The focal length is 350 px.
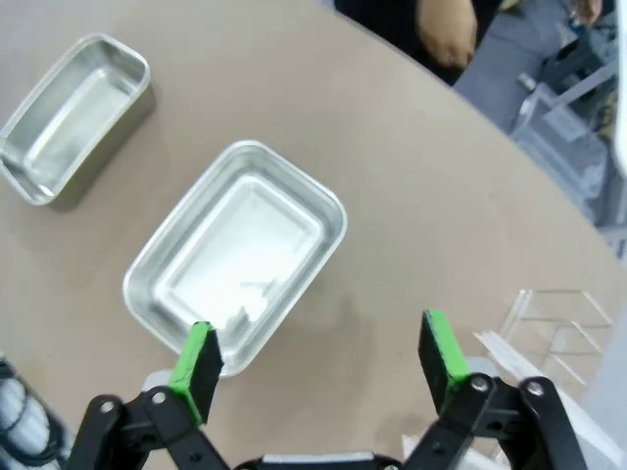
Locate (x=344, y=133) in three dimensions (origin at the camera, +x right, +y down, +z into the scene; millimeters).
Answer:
(33, -118, 373)

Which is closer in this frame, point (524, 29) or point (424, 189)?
point (424, 189)

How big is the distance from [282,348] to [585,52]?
1993mm

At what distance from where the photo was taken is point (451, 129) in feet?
1.289

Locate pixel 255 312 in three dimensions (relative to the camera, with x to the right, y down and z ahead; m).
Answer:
(-0.056, 0.067, 0.334)

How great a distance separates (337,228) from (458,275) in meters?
0.151

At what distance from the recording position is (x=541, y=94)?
1.434m

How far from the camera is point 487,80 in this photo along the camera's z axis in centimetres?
151.2

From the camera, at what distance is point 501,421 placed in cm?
8.3

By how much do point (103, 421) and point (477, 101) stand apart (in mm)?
1789

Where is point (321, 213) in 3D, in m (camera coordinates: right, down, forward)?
(0.008, -0.028, 0.352)

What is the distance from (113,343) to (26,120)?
273 mm

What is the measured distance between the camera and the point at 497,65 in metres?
1.541

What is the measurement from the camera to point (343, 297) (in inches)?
13.69

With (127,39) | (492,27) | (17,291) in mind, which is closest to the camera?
(17,291)

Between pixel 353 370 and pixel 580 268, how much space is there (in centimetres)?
34.3

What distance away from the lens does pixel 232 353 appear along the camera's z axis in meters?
0.322

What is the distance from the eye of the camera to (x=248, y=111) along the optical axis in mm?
364

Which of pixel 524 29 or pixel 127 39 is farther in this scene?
pixel 524 29

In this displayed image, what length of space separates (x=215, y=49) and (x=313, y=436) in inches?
17.45

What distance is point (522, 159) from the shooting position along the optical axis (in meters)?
0.402

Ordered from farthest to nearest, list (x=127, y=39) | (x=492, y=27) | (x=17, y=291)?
(x=492, y=27) → (x=127, y=39) → (x=17, y=291)

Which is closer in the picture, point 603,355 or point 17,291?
point 17,291
